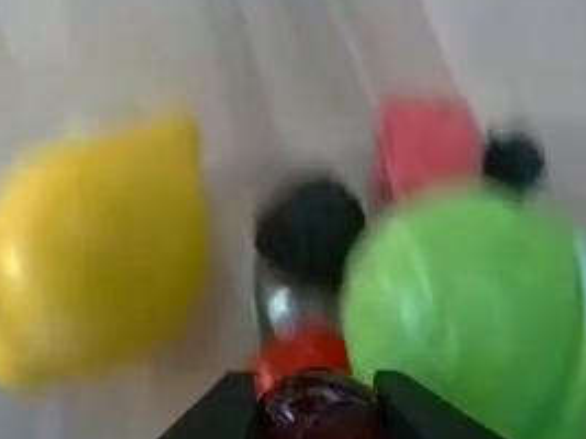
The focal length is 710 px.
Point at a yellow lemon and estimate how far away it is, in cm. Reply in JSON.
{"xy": [88, 246], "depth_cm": 12.4}
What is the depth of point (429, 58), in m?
0.166
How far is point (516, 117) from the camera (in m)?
0.161
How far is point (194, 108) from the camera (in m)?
0.168
